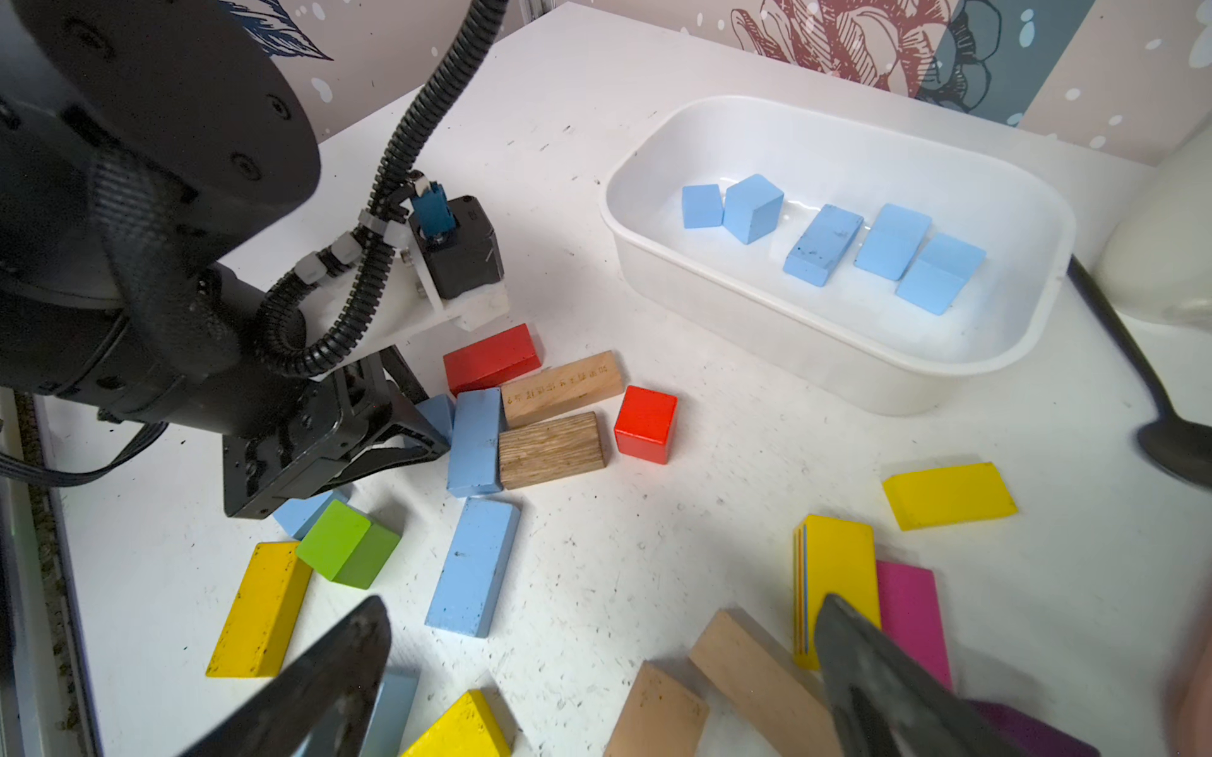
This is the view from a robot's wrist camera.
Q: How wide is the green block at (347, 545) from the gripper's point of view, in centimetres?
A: 4.0 centimetres
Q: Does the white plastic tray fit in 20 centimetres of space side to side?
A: yes
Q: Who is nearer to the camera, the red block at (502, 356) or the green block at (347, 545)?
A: the green block
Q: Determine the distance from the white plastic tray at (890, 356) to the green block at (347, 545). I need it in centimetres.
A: 27.6 centimetres
